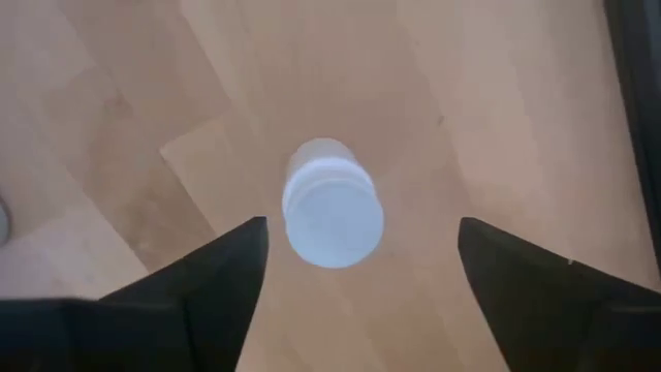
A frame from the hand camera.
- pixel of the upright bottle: [333, 211]
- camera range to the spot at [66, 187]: 18.0 cm.
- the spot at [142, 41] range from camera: 16.2 cm.
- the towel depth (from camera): No towel visible.
